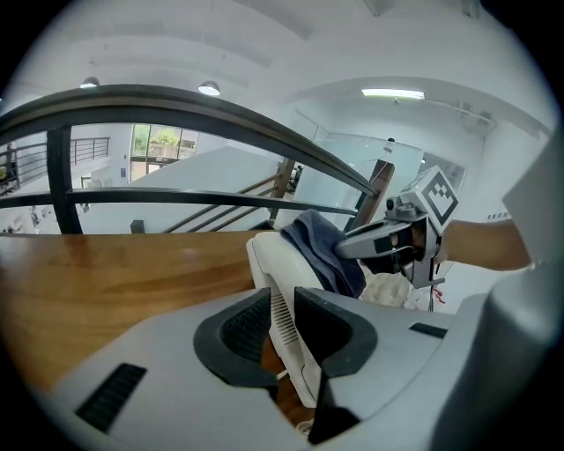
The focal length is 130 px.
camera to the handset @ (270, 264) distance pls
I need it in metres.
0.15
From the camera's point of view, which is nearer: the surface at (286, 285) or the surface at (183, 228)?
surface at (286, 285)
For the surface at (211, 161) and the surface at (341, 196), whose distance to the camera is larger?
surface at (341, 196)
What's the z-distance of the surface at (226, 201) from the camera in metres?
0.34
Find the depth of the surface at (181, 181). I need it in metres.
1.50
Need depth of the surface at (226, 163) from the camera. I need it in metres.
1.79
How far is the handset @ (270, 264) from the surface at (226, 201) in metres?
0.26
